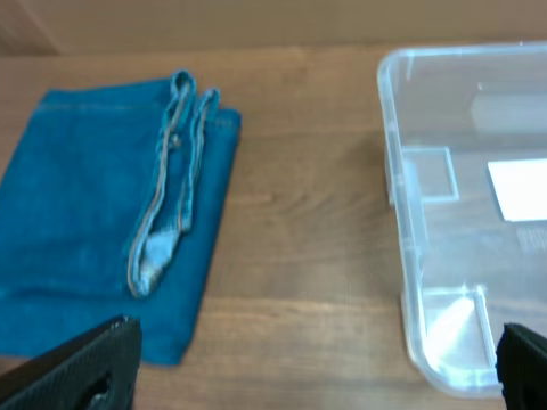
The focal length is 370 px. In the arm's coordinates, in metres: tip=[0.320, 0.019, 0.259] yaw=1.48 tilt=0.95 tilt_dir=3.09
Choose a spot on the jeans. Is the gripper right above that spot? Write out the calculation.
Jeans: at (91, 246)
Where the gripper would land: (331, 383)
Offset right in the image ≈ -0.229 m
Offset up in the image ≈ 0.115 m
Image right, in the arm's axes = (cos(yaw), sin(yaw)) = (cos(1.48), sin(1.48)) = (0.091, 0.996)
Image up, in the arm's axes = (-sin(yaw), cos(yaw)) = (-0.996, 0.091)
Move = offset right × image right + offset up × image up = -0.229 × (0.091, 0.996) + 0.115 × (-0.996, 0.091) = (-0.135, -0.218) m
New position = tip + move = (0.320, 0.019) + (-0.135, -0.218) = (0.185, -0.199) m
Distance to move = √((-0.135)² + (-0.218)²) = 0.256 m
Lined up (within 0.02 m)? 0.256 ≥ 0.02, so no
